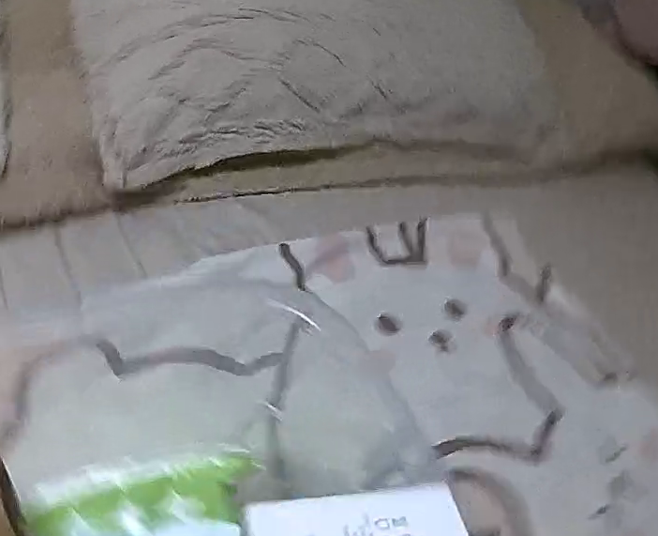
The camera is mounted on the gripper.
(1) What's the z-distance of the spot at column 216, row 111 from the camera?
Solution: 598 millimetres.
(2) Report the depth value at the spot at column 461, row 142.
Solution: 777 millimetres.
(3) Is the spot at column 126, row 69 in excess of 400 millimetres from the lens?
Solution: Yes.
(4) I need the actual distance from the spot at column 389, row 109 to the spot at column 542, row 215, not the on-screen one.
Solution: 260 millimetres.
(5) Measure the straight-line distance from the spot at column 126, row 69 to the spot at column 216, row 111.
Solution: 119 millimetres.
